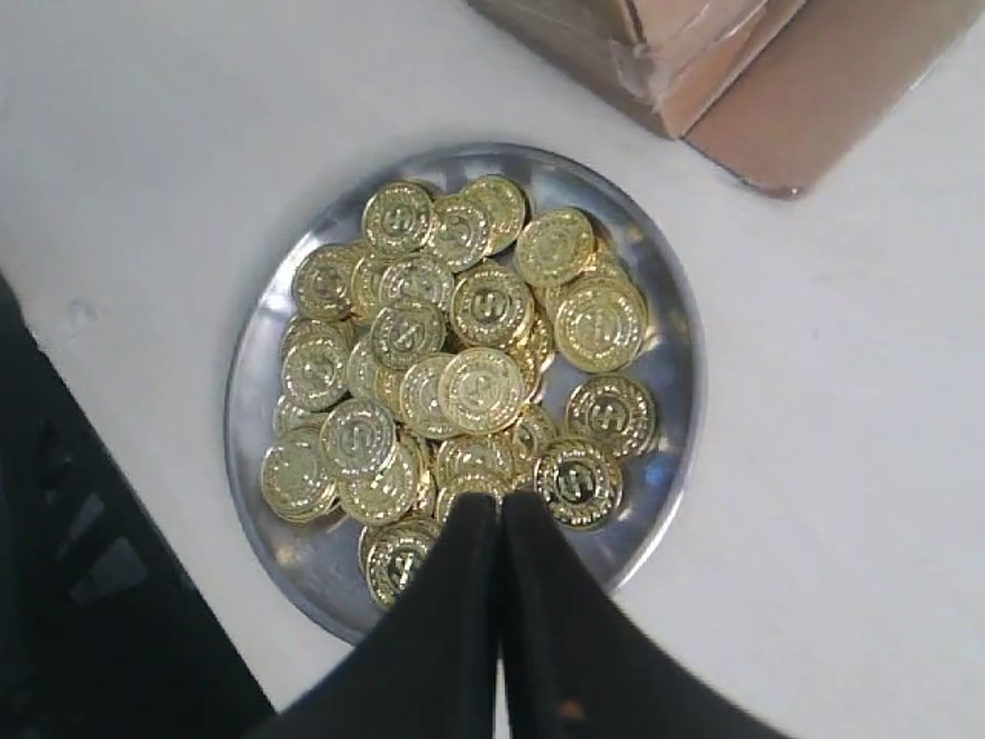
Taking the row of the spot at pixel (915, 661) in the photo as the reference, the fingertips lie above it.
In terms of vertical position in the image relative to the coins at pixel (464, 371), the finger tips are further down.
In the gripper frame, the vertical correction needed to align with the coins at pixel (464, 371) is 43mm down.
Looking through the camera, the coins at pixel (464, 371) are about 299mm away.
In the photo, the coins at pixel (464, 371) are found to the left of the gripper.
